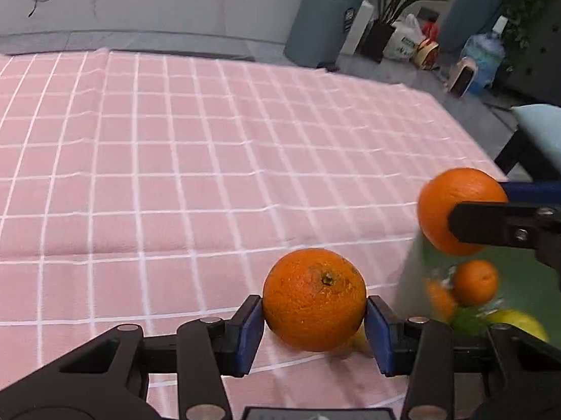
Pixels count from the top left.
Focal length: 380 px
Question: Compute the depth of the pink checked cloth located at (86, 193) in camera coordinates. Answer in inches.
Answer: It's about 11 in away.

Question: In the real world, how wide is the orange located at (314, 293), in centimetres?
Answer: Around 4 cm, I'd say.

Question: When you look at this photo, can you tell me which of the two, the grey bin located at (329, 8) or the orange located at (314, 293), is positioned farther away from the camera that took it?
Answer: I'd go with the grey bin.

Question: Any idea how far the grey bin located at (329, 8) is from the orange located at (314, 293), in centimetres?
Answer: 155 cm or so.

